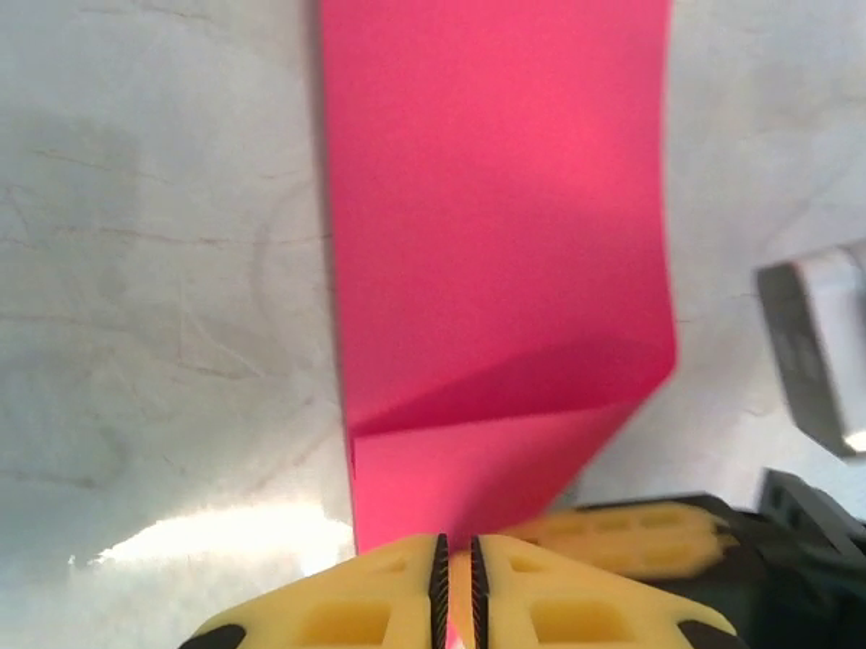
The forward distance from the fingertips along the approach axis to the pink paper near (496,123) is 0.064 m.
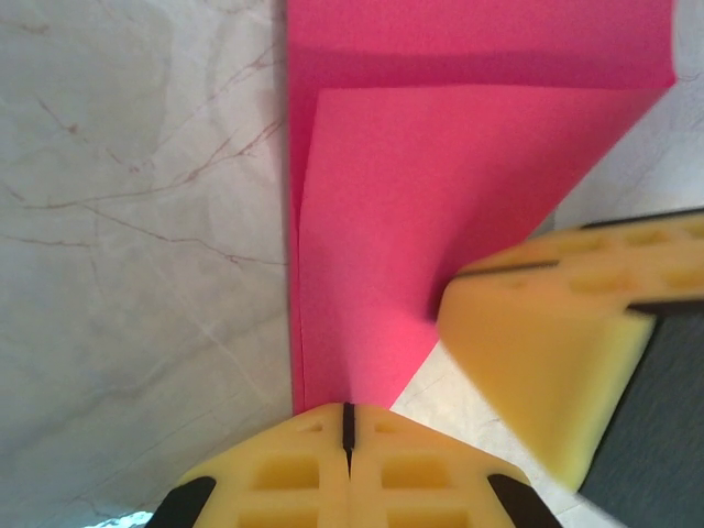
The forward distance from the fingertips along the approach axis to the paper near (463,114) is 0.019 m.
